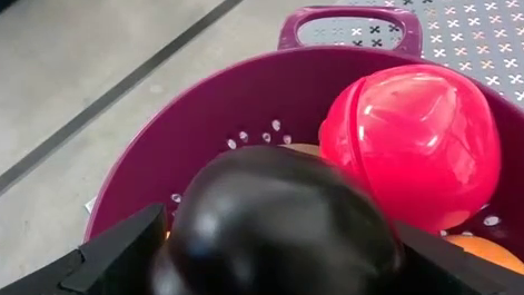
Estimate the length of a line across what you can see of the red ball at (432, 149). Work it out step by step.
Actual size ≈ 5.2 cm
Edge pixels: (354, 82), (489, 198)
Apparent size = √((489 - 354)² + (198 - 82)²) = 178 px
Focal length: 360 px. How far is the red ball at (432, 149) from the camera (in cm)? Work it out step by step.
Distance = focal length · actual size / apparent size = 360 · 5.2 / 178 = 10.5 cm
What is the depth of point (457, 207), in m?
0.10
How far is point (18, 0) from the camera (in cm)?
228.0
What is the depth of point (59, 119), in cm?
168.2
